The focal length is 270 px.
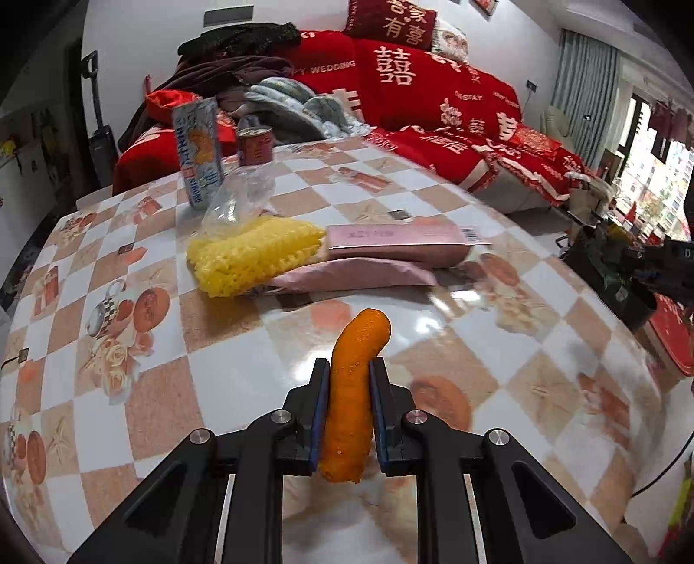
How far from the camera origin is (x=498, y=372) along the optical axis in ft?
0.562

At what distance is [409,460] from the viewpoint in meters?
0.066

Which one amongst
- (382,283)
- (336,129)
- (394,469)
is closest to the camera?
(394,469)

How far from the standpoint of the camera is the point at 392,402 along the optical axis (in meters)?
0.089

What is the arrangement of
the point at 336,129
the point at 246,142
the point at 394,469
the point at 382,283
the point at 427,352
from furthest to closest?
the point at 336,129 → the point at 246,142 → the point at 382,283 → the point at 427,352 → the point at 394,469

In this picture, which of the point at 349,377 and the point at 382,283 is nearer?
the point at 349,377

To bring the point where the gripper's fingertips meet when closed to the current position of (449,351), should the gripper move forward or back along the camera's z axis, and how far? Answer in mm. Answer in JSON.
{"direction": "forward", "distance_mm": 52}

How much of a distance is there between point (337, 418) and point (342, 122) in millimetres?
815

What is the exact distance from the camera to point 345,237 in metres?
0.212

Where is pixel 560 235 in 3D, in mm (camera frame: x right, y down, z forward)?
(1594, -465, 1517)

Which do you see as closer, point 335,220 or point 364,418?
point 364,418

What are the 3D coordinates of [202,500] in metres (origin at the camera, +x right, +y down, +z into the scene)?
(-0.038, 0.052, 0.046)

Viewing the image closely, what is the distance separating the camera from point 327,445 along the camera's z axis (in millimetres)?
95

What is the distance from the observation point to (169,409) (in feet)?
0.443

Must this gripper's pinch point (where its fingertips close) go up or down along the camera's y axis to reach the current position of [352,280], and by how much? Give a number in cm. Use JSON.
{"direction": "up", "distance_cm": 4.7}

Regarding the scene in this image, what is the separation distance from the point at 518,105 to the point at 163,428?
8.845ft

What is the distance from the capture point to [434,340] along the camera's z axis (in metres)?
0.189

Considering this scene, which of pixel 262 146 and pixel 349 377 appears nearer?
pixel 349 377

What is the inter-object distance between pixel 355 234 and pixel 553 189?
6.008 ft

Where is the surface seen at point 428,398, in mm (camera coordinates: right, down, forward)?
(51, 65, 158)

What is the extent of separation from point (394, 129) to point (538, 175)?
2.898ft

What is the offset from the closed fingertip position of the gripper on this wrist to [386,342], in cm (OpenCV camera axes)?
(1.9, -1.1, 0.5)

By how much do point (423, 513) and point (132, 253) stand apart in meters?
0.349

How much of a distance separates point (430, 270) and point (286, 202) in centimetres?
19.8

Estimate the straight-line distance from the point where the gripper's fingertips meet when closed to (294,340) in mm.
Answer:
64

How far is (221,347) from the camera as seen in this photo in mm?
172

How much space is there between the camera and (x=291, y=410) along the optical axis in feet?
0.280
